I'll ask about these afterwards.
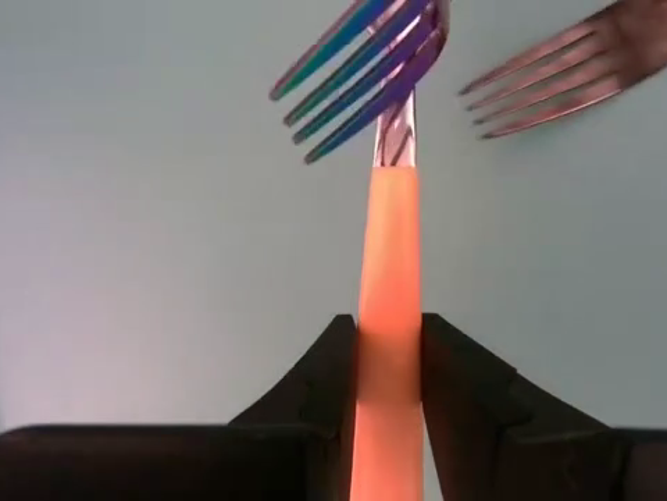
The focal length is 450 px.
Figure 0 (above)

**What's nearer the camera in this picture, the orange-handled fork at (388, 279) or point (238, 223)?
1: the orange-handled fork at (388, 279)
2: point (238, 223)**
1

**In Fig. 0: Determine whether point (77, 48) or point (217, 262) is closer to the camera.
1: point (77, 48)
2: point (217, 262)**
2

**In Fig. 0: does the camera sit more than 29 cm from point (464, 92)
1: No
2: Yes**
1

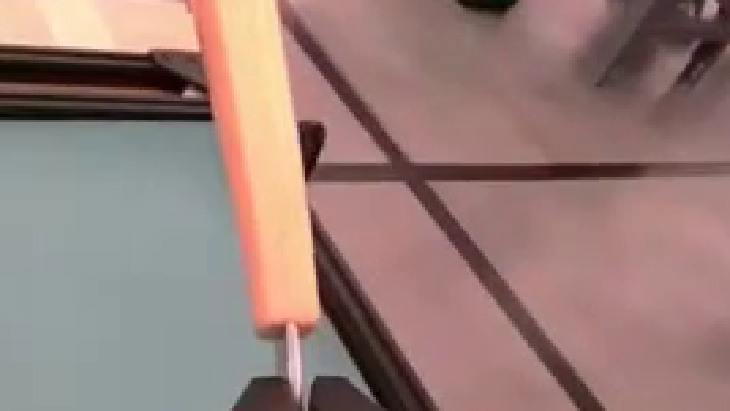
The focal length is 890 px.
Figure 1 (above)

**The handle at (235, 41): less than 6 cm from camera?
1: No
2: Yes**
1

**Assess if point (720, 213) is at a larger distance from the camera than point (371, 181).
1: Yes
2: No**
1

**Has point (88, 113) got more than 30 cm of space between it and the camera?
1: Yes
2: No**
1

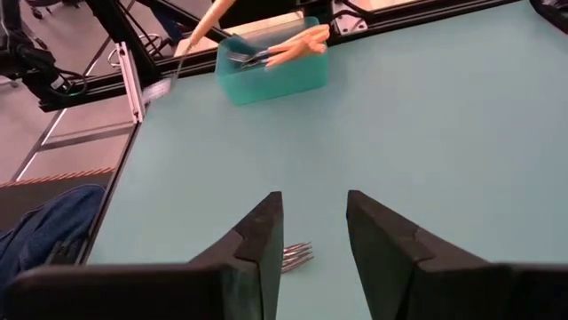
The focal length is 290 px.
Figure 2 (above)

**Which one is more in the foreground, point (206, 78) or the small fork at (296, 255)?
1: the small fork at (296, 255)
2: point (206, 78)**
1

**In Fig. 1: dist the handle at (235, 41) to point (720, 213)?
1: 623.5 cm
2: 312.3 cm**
2

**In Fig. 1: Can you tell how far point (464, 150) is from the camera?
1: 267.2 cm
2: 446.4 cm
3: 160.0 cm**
1

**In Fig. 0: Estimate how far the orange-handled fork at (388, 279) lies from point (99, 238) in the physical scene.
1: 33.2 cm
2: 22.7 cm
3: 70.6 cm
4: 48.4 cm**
2

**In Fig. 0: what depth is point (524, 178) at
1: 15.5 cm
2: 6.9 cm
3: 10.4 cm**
1

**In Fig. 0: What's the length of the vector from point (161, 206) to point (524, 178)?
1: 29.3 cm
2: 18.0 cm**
2

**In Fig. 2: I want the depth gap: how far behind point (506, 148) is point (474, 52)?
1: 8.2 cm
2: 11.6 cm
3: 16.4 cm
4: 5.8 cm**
2

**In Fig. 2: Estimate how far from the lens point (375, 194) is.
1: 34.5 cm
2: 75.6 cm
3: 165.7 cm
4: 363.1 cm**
1

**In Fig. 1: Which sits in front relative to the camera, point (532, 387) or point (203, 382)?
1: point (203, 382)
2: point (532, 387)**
1

